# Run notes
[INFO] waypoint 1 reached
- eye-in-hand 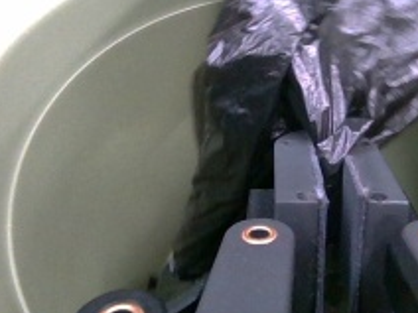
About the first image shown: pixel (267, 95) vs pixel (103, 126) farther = Pixel (103, 126).
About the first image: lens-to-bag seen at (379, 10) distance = 12.5 centimetres.
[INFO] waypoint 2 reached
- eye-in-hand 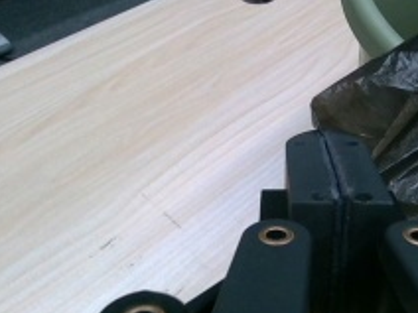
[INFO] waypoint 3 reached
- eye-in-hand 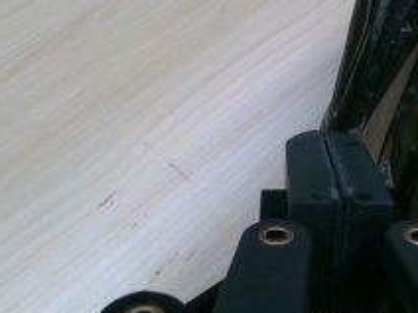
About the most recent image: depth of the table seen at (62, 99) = 33.2 centimetres.
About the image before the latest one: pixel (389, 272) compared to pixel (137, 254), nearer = Pixel (389, 272).
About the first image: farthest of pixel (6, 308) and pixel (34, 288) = Pixel (34, 288).
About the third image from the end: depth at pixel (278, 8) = 13.8 centimetres.
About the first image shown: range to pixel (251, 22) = 13.7 centimetres.
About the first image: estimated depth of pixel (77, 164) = 19.9 centimetres.
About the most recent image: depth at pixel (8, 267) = 26.9 centimetres.
